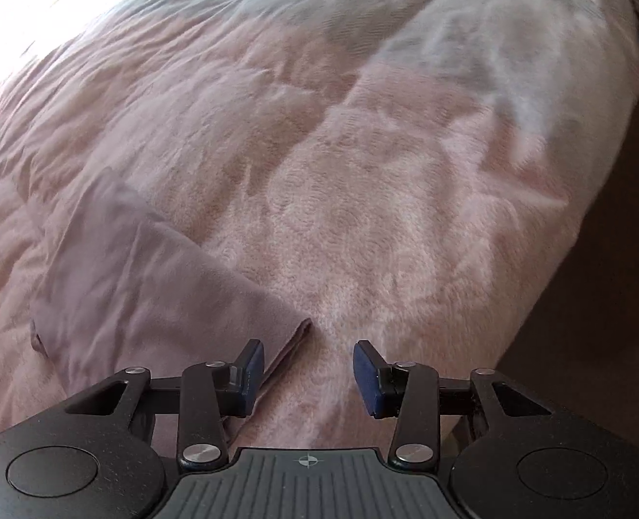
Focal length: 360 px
Question: Can you see whether the spot at 364,191 or the spot at 348,108 is farther from the camera?
a: the spot at 364,191 b: the spot at 348,108
Answer: b

Question: How far does the spot at 262,260 lie from the point of view of this shot?
a: 4.9 cm b: 10.8 cm c: 51.9 cm d: 23.6 cm
Answer: d

Question: Depth reading at the spot at 319,325?
a: 32.5 cm b: 20.7 cm
Answer: b

Question: Which of the spot at 489,473 and the spot at 90,180 is the camera farther from?
a: the spot at 489,473 b: the spot at 90,180
Answer: b

Question: How far would I have to move to get from the spot at 262,260 to the spot at 364,191 in a straight line?
a: 8.1 cm b: 13.7 cm
Answer: a

Question: how far between the spot at 90,180 and the spot at 381,16
a: 36.1 cm b: 22.0 cm
Answer: a

Question: Estimate the camera's range to the spot at 381,16.
a: 100.2 cm b: 179.4 cm c: 55.9 cm d: 31.2 cm
Answer: d

